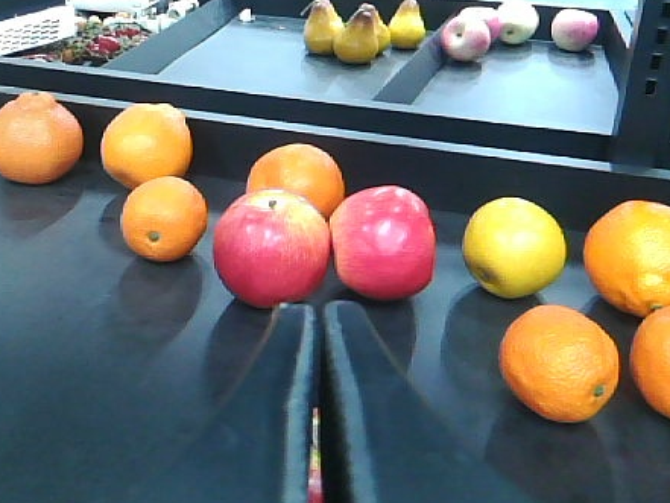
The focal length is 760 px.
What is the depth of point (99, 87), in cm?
96.5
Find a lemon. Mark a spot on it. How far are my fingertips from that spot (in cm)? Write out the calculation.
Where the fingertips would meet: pixel (323, 362), depth ≈ 12.0 cm
Lemon: pixel (515, 248), depth ≈ 60.7 cm
Ahead = object depth − fingertip depth = 60.7 − 12.0 = 48.7 cm
Right of the fingertips ≈ 15.3 cm
Down from the fingertips ≈ 3.0 cm
Straight-line distance = √(ahead² + right² + down²) = √(48.7² + 15.3² + 3.0²) = 51.1 cm
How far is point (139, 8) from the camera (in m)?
1.45
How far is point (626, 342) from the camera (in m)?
0.60
